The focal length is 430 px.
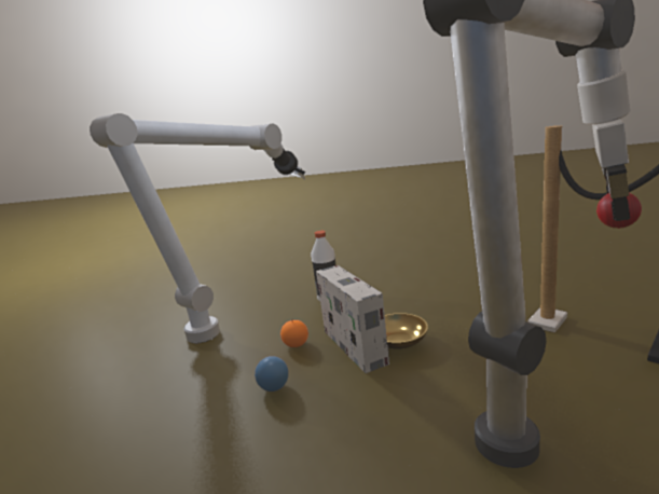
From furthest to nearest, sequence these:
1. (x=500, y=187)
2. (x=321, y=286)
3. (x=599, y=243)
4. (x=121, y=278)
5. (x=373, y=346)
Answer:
1. (x=121, y=278)
2. (x=599, y=243)
3. (x=321, y=286)
4. (x=373, y=346)
5. (x=500, y=187)

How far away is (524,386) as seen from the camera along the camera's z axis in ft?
1.96

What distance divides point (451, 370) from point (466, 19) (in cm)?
63.6

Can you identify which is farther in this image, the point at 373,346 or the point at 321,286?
the point at 321,286

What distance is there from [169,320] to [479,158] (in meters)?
1.02

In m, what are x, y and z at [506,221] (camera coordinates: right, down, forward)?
(0.208, -0.030, 0.505)

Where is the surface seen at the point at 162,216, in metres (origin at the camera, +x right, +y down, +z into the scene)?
(-0.376, -0.069, 0.961)

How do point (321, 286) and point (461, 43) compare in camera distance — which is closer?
point (461, 43)

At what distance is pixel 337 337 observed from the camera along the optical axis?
0.98 metres

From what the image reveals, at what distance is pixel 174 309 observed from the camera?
1.30 meters

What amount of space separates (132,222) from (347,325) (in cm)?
217.1

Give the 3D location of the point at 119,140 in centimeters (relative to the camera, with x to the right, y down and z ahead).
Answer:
(-42.3, -21.4, 85.9)

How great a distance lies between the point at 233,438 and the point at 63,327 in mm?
826

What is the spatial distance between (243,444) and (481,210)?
21.27 inches

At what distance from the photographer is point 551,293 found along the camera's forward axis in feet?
3.06

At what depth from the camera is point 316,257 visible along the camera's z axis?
1177mm

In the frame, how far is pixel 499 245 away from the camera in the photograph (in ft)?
1.69

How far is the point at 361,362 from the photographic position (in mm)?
874

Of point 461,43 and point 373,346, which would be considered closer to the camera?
point 461,43

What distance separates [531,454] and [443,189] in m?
1.96

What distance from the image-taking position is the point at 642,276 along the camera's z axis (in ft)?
3.68

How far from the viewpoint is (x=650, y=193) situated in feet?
6.03

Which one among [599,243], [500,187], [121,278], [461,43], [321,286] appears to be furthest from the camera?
[121,278]
